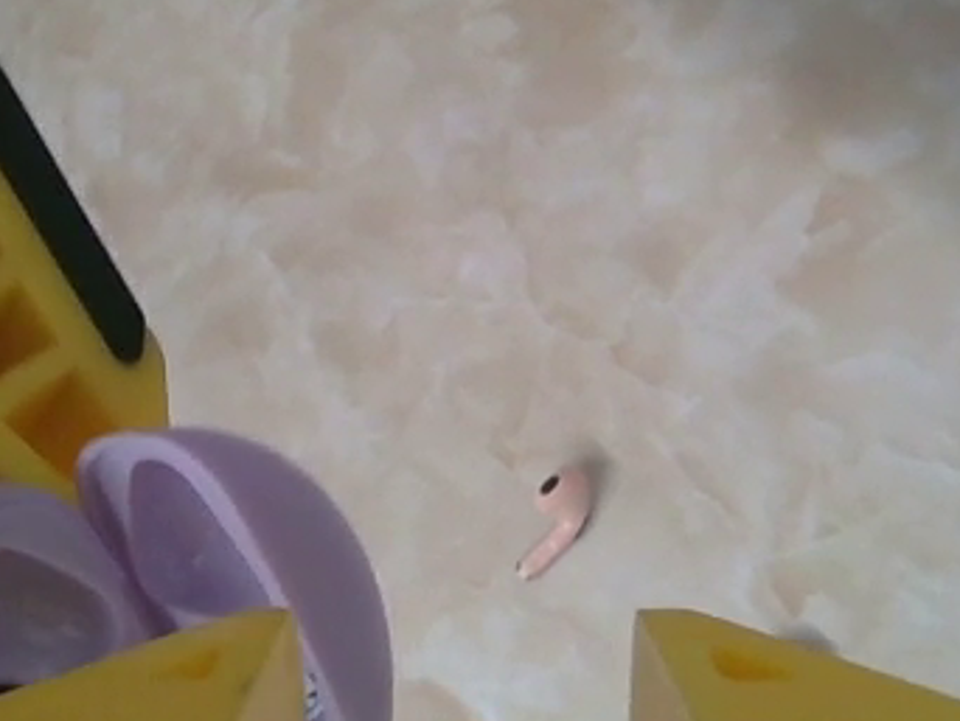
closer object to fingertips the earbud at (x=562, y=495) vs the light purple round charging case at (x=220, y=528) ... The light purple round charging case.
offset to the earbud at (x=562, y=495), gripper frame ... 1.1 inches to the right, then 4.6 inches down, then 6.7 inches forward.
